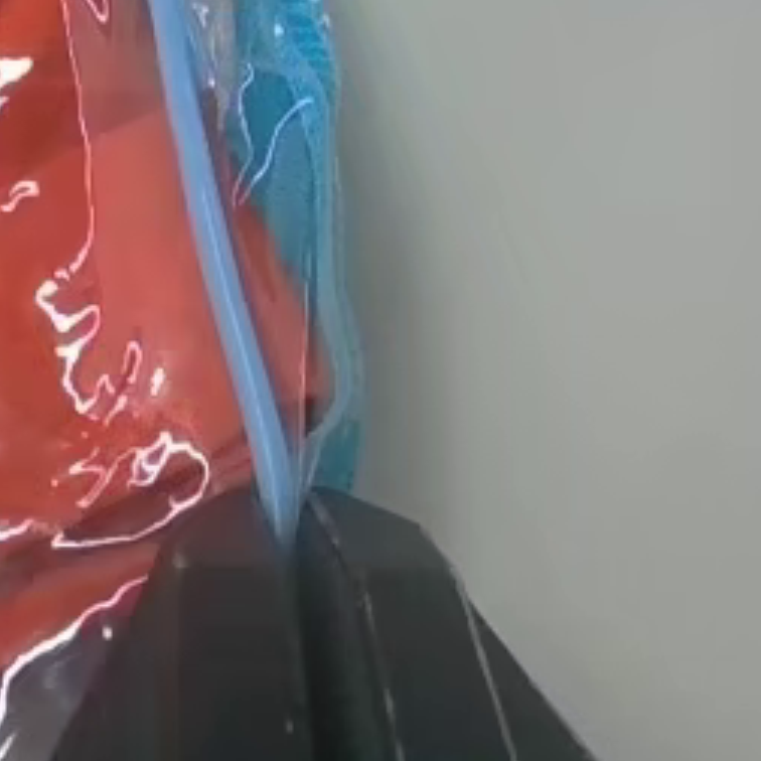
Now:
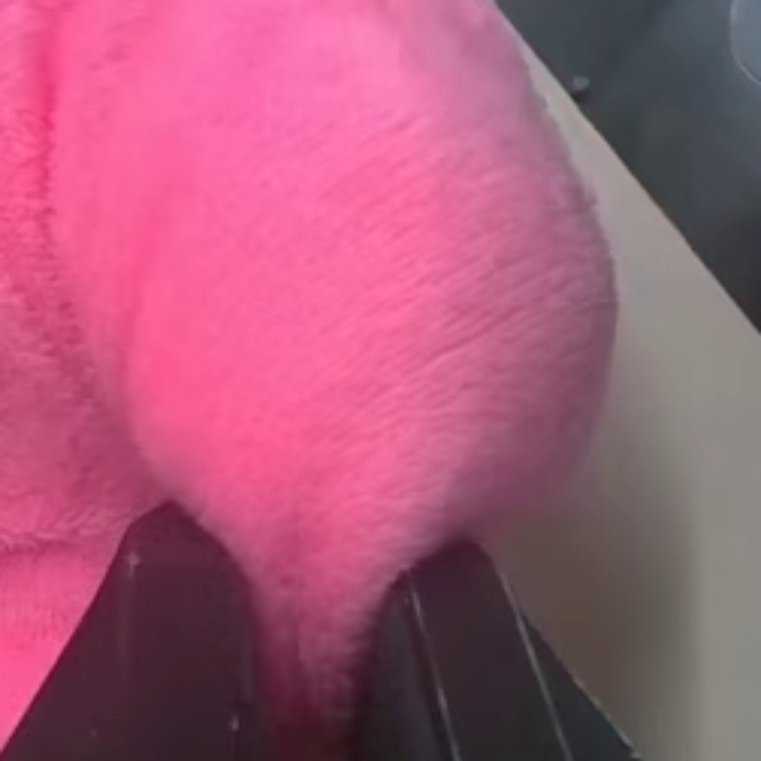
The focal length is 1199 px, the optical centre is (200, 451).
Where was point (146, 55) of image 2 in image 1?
out of view
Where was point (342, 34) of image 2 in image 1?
out of view
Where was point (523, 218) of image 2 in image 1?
out of view
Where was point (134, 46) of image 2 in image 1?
out of view
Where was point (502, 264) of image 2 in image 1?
out of view
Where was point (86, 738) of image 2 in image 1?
on the gripper
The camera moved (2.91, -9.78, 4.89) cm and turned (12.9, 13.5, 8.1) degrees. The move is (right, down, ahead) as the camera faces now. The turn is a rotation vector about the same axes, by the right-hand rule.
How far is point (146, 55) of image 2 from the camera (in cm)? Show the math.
Match in image 1: out of view, so can't triangulate
Estimated depth ≈ 8.9 cm
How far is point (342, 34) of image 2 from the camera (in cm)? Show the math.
Match in image 1: out of view, so can't triangulate
Estimated depth ≈ 8.1 cm
